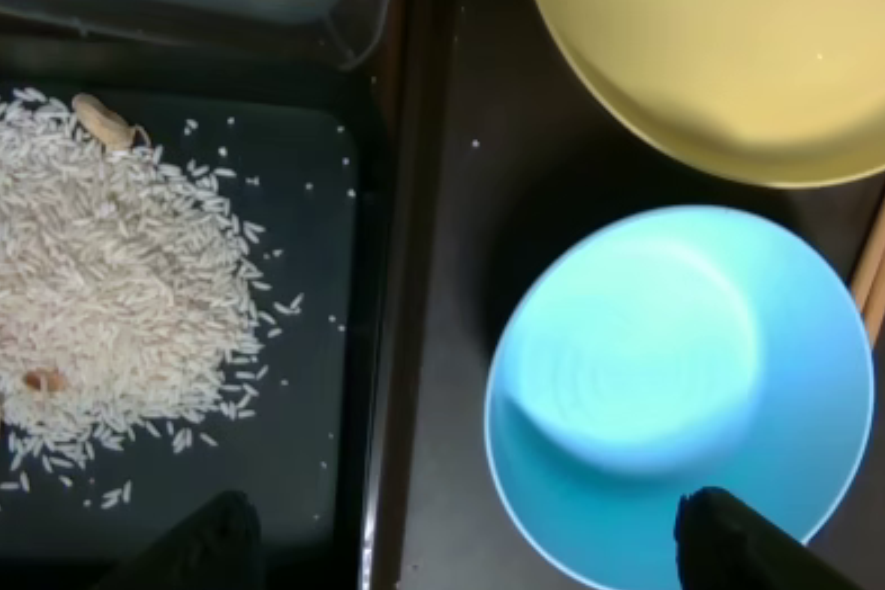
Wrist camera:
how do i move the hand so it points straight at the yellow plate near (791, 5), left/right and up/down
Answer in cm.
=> Roughly 11.2 centimetres to the right and 4.4 centimetres up.
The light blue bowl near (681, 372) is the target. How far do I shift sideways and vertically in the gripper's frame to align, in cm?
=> Aligning the claw with the light blue bowl near (681, 372) in the end effector's frame takes 7.7 centimetres to the right and 7.5 centimetres down.
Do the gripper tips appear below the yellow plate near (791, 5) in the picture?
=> Yes.
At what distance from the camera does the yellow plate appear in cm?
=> Around 24.8 centimetres.
